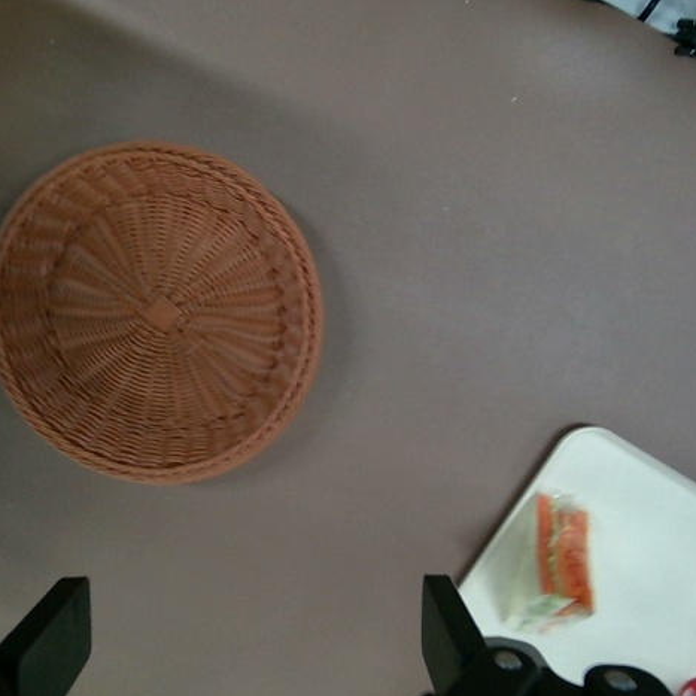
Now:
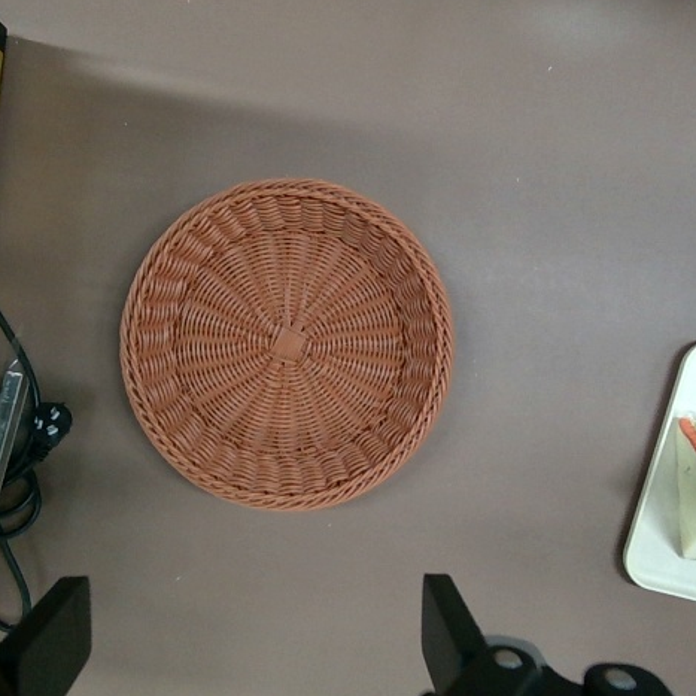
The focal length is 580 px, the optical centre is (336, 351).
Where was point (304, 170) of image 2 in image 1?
[225, 140]
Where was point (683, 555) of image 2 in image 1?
[504, 622]
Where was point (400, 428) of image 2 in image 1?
[247, 426]
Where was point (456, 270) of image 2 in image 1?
[356, 285]
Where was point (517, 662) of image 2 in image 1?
on the gripper
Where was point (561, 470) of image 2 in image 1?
[407, 510]
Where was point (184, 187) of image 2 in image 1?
[98, 125]
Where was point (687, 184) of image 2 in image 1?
[624, 261]
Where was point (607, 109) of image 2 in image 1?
[563, 159]
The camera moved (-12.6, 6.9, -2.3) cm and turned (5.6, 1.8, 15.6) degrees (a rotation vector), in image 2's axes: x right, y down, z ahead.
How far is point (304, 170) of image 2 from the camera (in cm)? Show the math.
Same point in image 1: (225, 140)
Lens distortion: small
Without the rotation = (225, 140) rotated by (-5.6, -1.8, -15.6) degrees = (165, 239)
Disparity in x = 165 - 304 = -139 px
Pixels from centre = 165 - 336 = -171 px
Depth = (focal length * move right - pixels from centre * move ahead) / disparity = (580 * (-12.6) - (-171) * (-2.3)) / (-139) = (-7308 - 393.3) / (-139) = -7701.3 / (-139) = 55.4 cm
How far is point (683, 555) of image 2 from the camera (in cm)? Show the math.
Same point in image 1: (504, 622)
Lens distortion: small
Without the rotation = (504, 622) rotated by (-5.6, -1.8, -15.6) degrees = (569, 634)
Disparity in x = 569 - 683 = -114 px
Pixels from centre = 569 - 336 = 233 px
Depth = (focal length * move right - pixels from centre * move ahead) / disparity = (580 * (-12.6) - 233 * (-2.3)) / (-114) = (-7308 - (-535.9)) / (-114) = -6772.1 / (-114) = 59.4 cm
